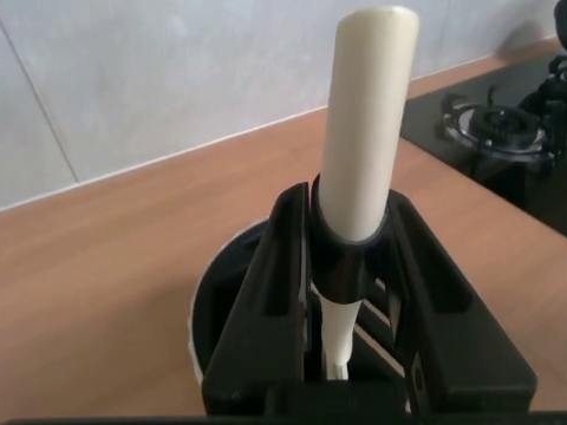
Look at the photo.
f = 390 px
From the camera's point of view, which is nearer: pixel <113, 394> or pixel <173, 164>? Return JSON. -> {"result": "pixel <113, 394>"}
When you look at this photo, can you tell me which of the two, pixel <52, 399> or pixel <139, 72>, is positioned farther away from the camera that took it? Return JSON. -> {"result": "pixel <139, 72>"}
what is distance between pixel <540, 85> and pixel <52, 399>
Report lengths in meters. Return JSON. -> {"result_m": 0.983}
